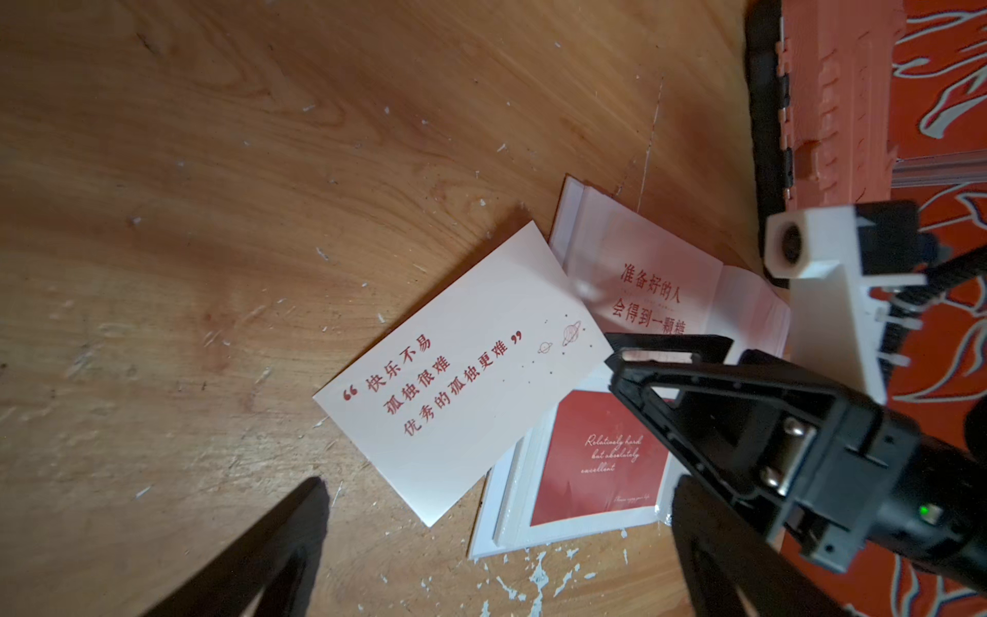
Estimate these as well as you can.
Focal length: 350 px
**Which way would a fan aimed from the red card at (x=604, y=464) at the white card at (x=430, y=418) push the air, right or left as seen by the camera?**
left

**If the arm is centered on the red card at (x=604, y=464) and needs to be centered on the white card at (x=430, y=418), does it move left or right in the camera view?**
left

